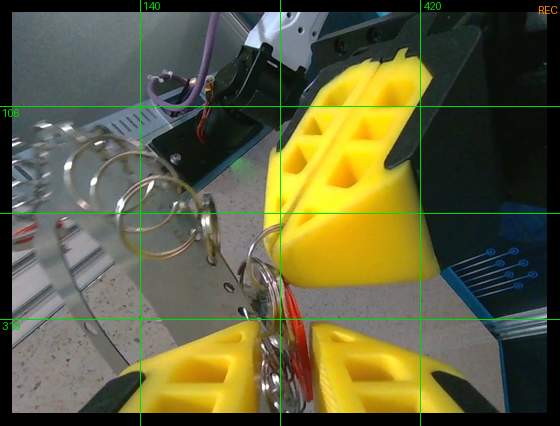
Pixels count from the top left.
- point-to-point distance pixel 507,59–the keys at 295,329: 9.0 centimetres
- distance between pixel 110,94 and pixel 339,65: 36.5 centimetres
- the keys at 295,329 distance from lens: 8.7 centimetres
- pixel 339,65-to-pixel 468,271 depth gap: 67.2 centimetres
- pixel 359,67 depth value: 9.8 centimetres
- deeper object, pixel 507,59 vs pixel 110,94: Pixel 110,94
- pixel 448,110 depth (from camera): 7.0 centimetres
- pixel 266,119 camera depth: 37.7 centimetres
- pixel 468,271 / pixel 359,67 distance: 82.4 centimetres
